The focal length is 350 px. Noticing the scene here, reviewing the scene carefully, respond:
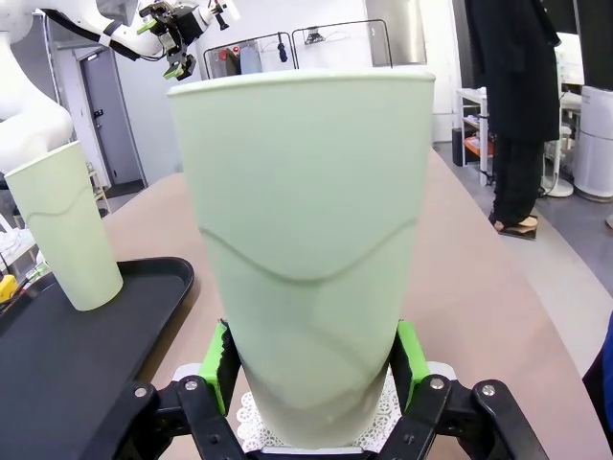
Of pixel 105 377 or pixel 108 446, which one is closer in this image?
pixel 108 446

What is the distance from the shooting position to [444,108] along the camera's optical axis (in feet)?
11.631

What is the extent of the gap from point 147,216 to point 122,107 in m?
4.125

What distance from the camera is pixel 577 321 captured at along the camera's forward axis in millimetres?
1178

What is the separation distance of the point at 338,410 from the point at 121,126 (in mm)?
5157

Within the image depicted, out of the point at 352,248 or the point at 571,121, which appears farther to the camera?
the point at 571,121

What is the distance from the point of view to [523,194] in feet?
5.753

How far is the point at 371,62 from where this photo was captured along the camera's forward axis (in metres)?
3.358

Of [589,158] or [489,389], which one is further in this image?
[589,158]

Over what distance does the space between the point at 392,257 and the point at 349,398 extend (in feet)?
0.199

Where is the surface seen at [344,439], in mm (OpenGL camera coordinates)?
(15, -89, -137)

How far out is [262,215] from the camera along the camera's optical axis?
0.073 metres

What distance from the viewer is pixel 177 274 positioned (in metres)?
0.331

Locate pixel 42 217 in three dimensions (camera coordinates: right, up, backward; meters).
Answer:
(-0.236, 0.020, -0.242)

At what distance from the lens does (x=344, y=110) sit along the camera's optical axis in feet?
0.202

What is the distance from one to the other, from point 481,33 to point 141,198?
1887 mm

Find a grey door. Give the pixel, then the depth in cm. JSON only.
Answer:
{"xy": [101, 106], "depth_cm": 409.3}

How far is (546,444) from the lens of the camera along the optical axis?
12.4cm
